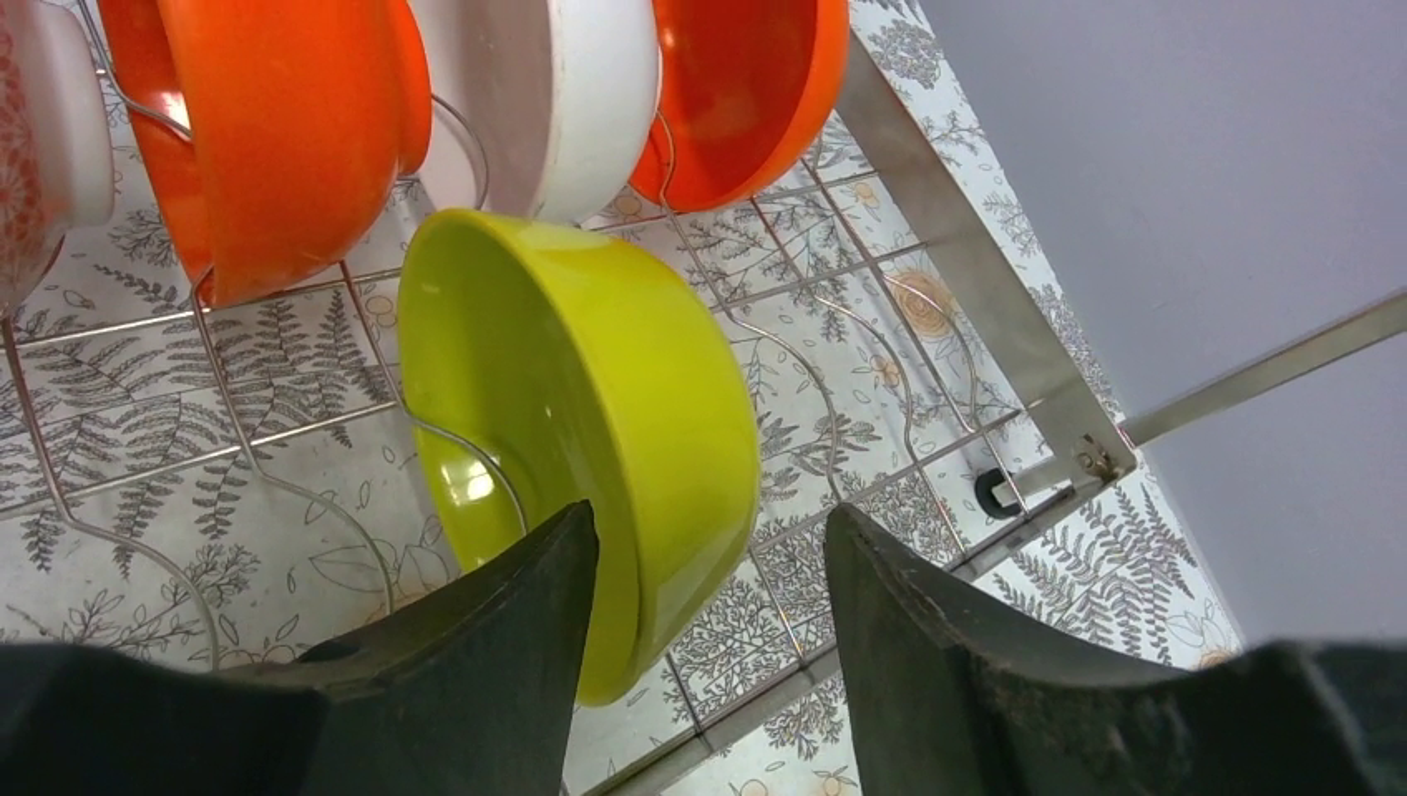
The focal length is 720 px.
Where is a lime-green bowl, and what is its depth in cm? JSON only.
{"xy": [618, 397], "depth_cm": 11.9}
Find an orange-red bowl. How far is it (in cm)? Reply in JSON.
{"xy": [291, 78], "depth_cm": 15.0}
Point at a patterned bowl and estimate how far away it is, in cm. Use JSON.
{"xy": [55, 148], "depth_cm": 14.5}
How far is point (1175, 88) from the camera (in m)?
0.407
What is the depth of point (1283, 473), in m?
0.385
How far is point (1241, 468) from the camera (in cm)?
40.1
